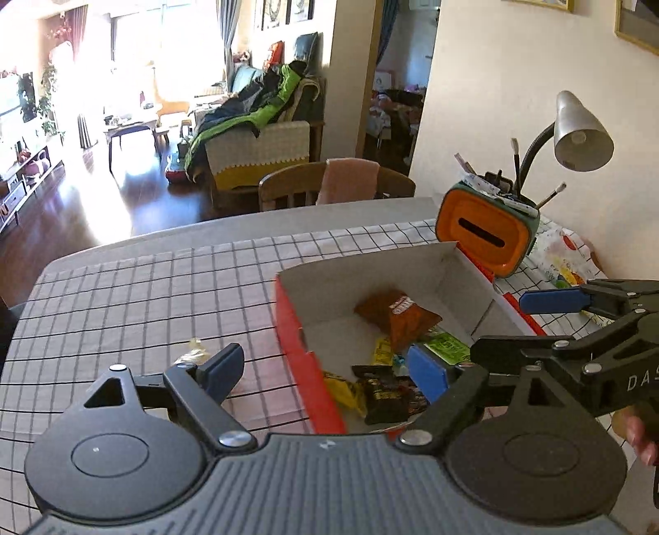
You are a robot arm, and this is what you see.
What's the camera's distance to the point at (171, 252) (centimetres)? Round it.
Approximately 52 cm.
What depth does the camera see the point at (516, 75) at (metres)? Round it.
Approximately 0.68 m.
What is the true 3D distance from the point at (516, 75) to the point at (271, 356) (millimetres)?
Approximately 1030 mm.
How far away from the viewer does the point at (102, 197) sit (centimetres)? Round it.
Approximately 225 cm.
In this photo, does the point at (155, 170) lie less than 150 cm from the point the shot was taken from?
Nope.
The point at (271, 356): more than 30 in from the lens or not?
Nope.
